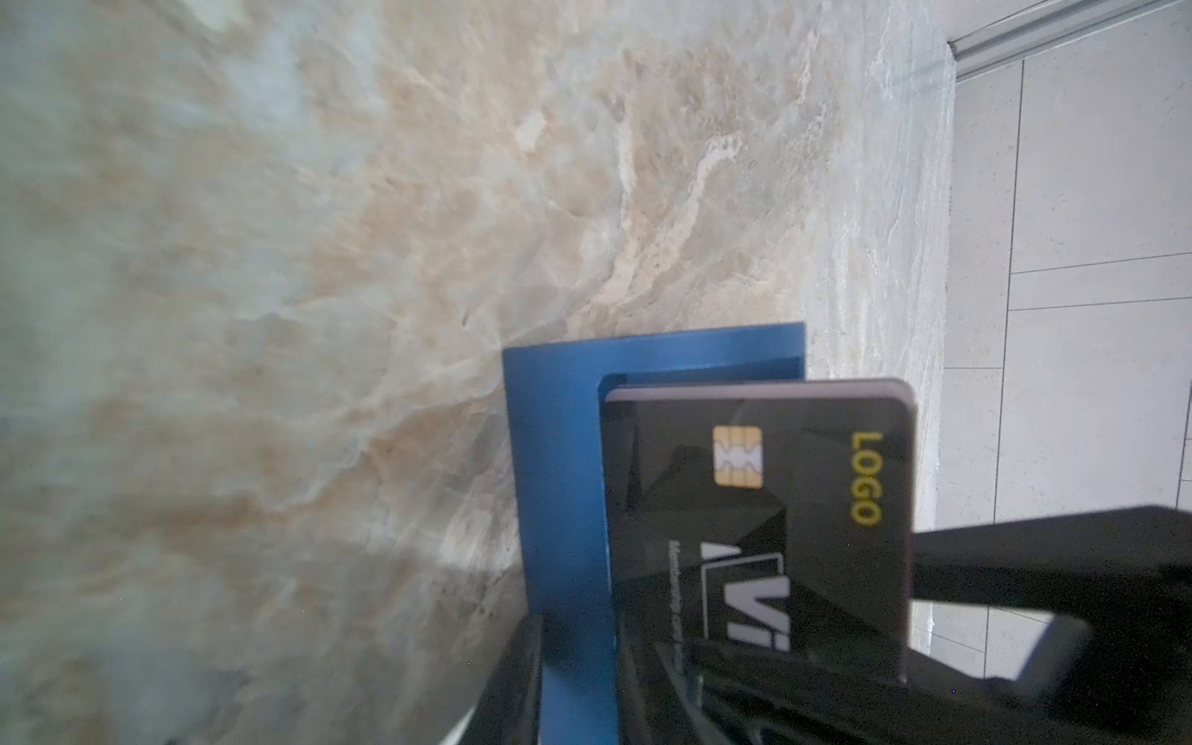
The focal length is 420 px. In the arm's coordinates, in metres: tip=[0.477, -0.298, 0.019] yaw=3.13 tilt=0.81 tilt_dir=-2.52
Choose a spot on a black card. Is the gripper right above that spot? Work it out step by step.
Black card: at (761, 516)
Where the gripper would land: (572, 634)
Offset right in the picture ≈ 0.020 m
Offset up in the picture ≈ 0.029 m
Picture right, in the arm's axes = (cos(yaw), sin(yaw)) = (cos(3.13), sin(3.13)) = (-1.000, 0.012)
Picture up, in the arm's axes = (-sin(yaw), cos(yaw)) = (-0.012, -1.000)
Move = offset right × picture right + offset up × picture up = 0.020 × (-1.000, 0.012) + 0.029 × (-0.012, -1.000) = (-0.020, -0.029) m
Target = tip + move = (0.477, -0.298) + (-0.020, -0.029) = (0.457, -0.327) m
Distance to move = √((-0.020)² + (-0.029)²) = 0.035 m
Lined up (within 0.02 m)? 0.035 ≥ 0.02, so no
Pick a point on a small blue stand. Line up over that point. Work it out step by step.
Small blue stand: at (560, 483)
Where the gripper would land: (572, 634)
Offset right in the picture ≈ -0.006 m
Offset up in the picture ≈ 0.034 m
Picture right, in the arm's axes = (cos(yaw), sin(yaw)) = (cos(3.13), sin(3.13)) = (-1.000, 0.012)
Picture up, in the arm's axes = (-sin(yaw), cos(yaw)) = (-0.012, -1.000)
Move = offset right × picture right + offset up × picture up = -0.006 × (-1.000, 0.012) + 0.034 × (-0.012, -1.000) = (0.006, -0.034) m
Target = tip + move = (0.477, -0.298) + (0.006, -0.034) = (0.483, -0.332) m
Distance to move = √(0.006² + (-0.034)²) = 0.035 m
Already lined up (within 0.02 m)? 0.035 ≥ 0.02, so no
